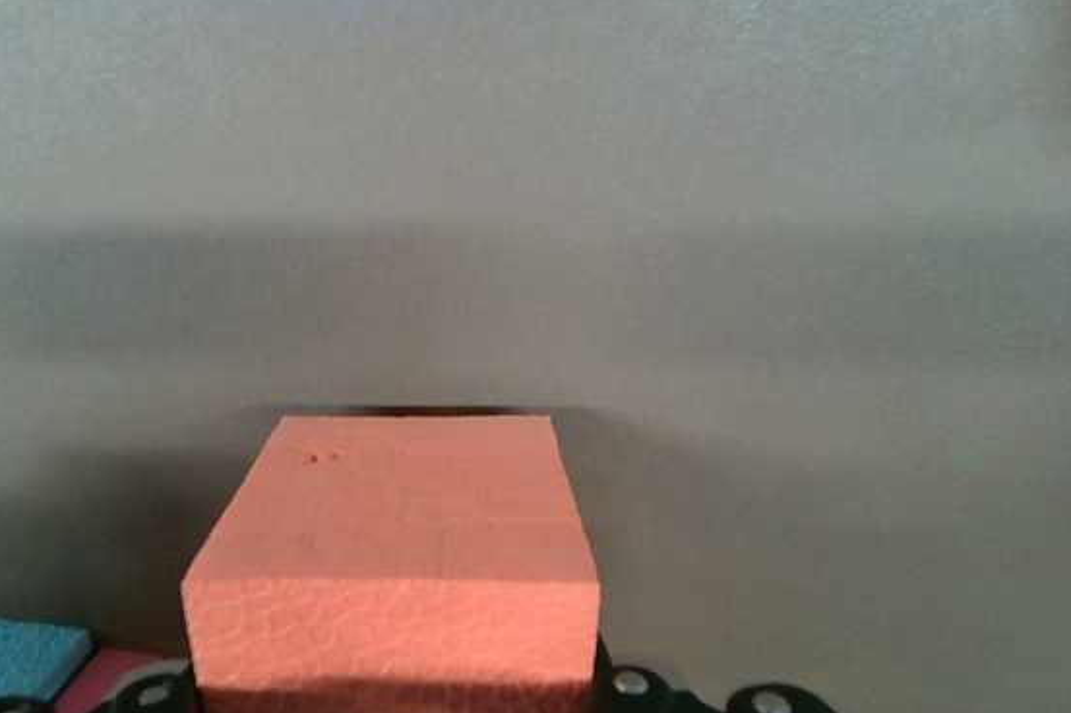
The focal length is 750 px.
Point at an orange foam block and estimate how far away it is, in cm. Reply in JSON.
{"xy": [390, 593], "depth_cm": 10.4}
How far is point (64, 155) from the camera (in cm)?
17.4
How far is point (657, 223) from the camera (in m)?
0.17
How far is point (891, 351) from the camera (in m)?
0.17
